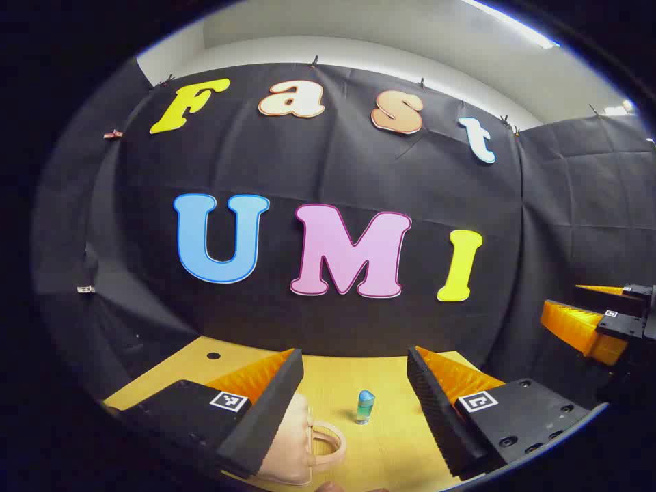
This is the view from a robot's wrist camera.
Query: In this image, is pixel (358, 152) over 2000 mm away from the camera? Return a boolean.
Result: false
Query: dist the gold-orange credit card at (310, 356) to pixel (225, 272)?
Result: This photo doesn't show any gold-orange credit card.
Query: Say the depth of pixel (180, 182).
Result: Around 632 mm.
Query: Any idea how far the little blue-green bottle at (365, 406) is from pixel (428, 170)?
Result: I'd say 828 mm.
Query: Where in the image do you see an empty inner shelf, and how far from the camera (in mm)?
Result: I can't find the empty inner shelf in this picture.
